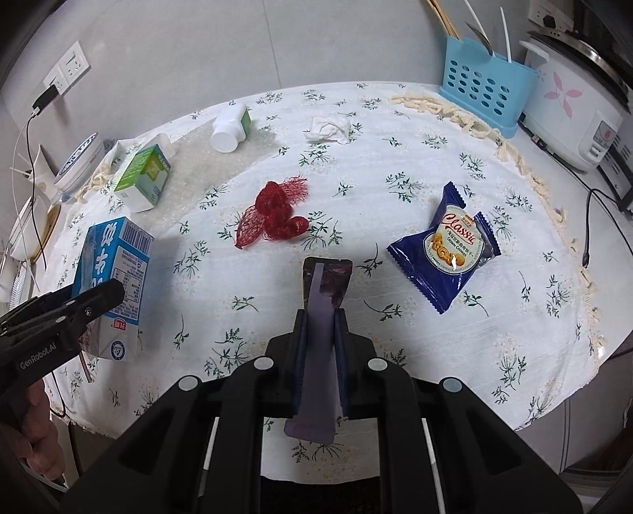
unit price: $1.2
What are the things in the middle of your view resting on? They are on a table covered with a white cloth printed with small green sprigs.
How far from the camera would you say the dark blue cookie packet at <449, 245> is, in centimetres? roughly 17.0 cm
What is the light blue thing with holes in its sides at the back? A plastic utensil basket.
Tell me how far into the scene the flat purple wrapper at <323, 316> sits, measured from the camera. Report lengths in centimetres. roughly 11.5 cm
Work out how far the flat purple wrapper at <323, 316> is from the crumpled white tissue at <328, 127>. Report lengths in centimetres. roughly 23.6 cm
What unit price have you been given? The unit price I have been given is $1.2.
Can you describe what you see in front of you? I see a cluttered table with cartons, a small bottle, a shiny packet, a crumpled tissue and a tangle of red material spread across it. My black gripper is reaching in from the bottom, holding or hovering over a flat purple wrapper. Behind these are a basket of utensils, a white cooker and some bowls against a grey tiled wall.
